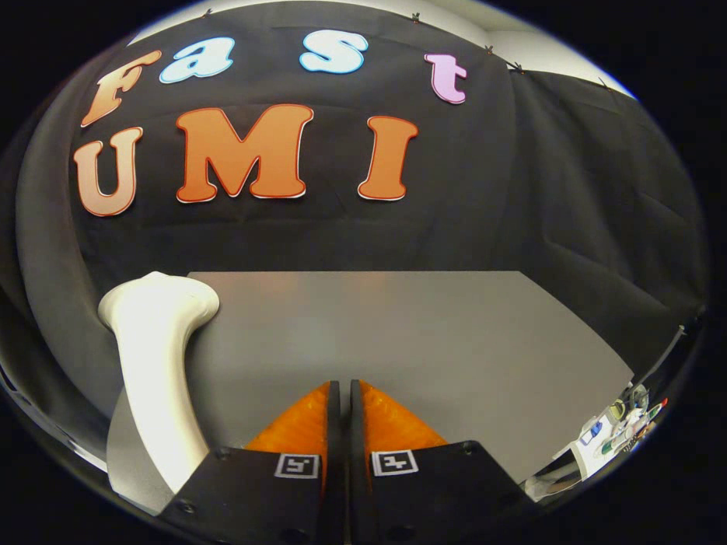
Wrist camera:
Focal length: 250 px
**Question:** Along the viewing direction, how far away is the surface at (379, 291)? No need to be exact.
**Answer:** 31cm

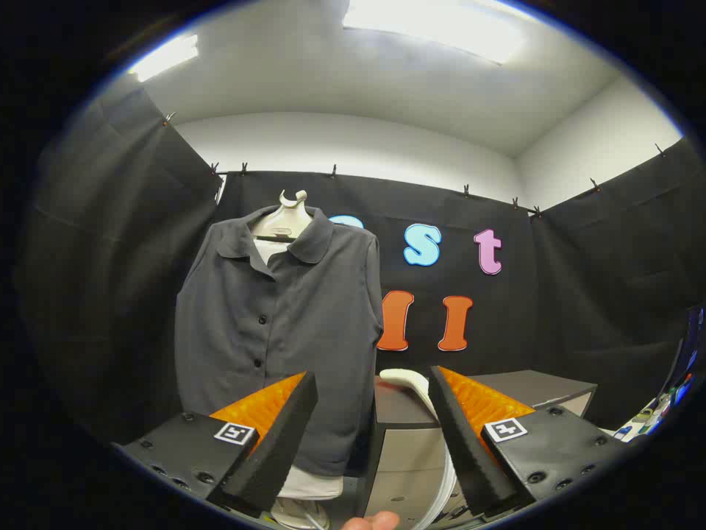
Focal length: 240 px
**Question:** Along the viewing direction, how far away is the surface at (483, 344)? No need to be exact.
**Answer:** 103cm

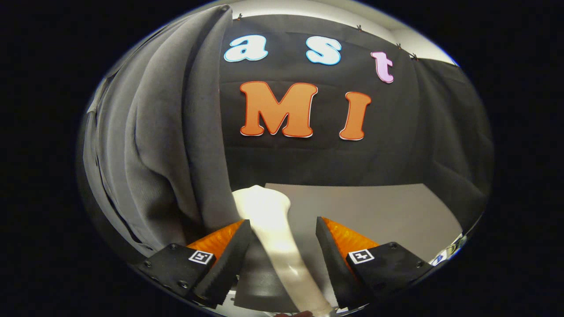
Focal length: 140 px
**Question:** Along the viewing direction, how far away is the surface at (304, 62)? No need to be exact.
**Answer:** 54cm

